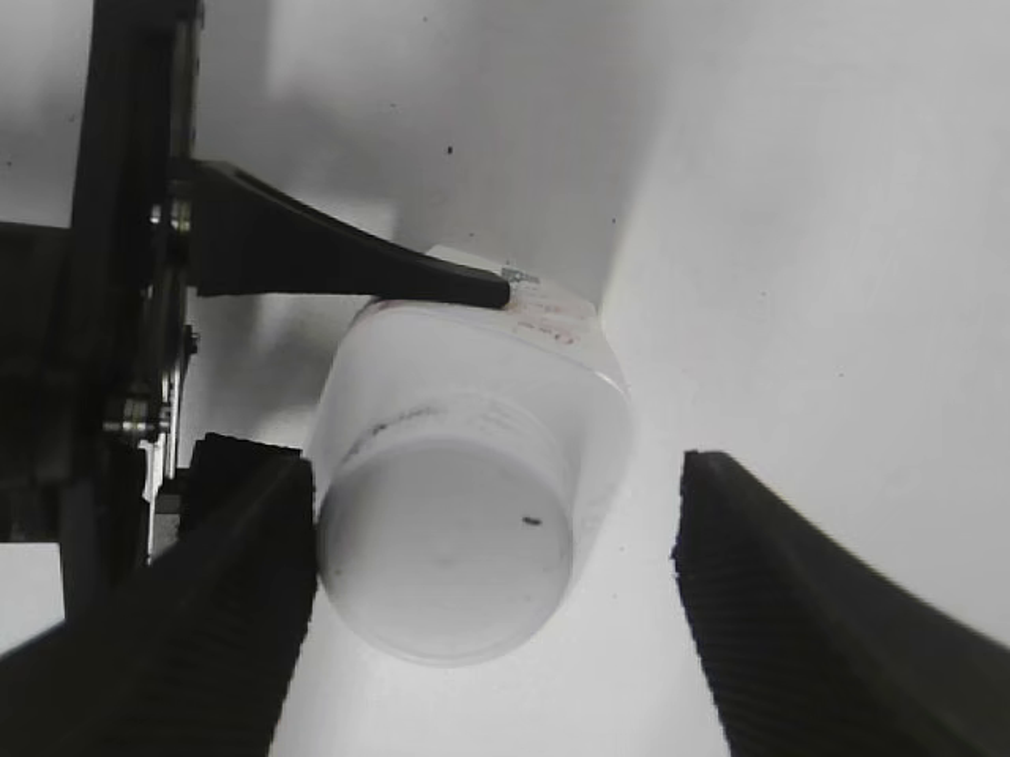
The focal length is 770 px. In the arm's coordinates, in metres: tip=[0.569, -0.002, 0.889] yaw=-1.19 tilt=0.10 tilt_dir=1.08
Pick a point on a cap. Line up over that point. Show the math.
Cap: at (445, 549)
Spot straight below the gripper: (500, 512)
Gap right in the image ≈ -0.008 m
Gap up in the image ≈ -0.004 m
Image right, in the arm's axes = (cos(yaw), sin(yaw)) = (cos(-1.19), sin(-1.19)) = (0.372, -0.928)
Image up, in the arm's axes = (-sin(yaw), cos(yaw)) = (0.928, 0.372)
Move = gap right * image right + gap up * image up = -0.008 * (0.372, -0.928) + (-0.004) * (0.928, 0.372) = (-0.007, 0.006) m
Target = tip + move = (0.569, -0.002) + (-0.007, 0.006) = (0.562, 0.004) m
Length of the move = sqrt((-0.007)^2 + 0.006^2) = 0.009 m
Lined up before moving (within 0.02 m)? 0.009 < 0.02, so yes
